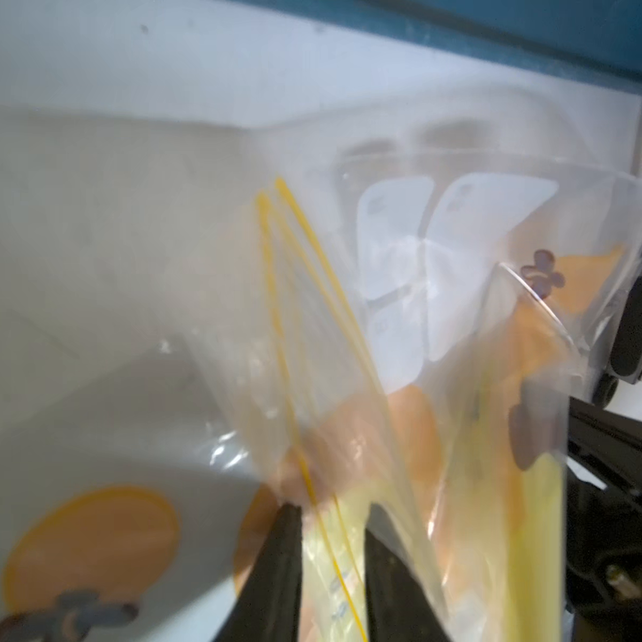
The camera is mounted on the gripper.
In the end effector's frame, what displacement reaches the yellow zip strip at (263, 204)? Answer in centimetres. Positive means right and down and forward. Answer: -1.3, -7.6, 0.5
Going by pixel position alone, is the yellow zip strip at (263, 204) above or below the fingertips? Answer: above
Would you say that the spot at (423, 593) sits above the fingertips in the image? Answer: no
